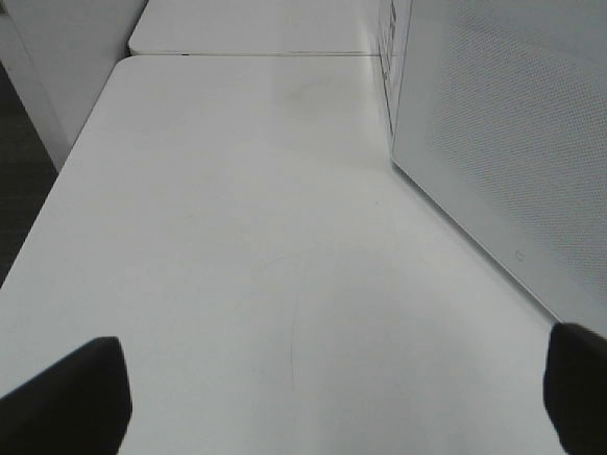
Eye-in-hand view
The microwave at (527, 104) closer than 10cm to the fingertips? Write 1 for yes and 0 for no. 0
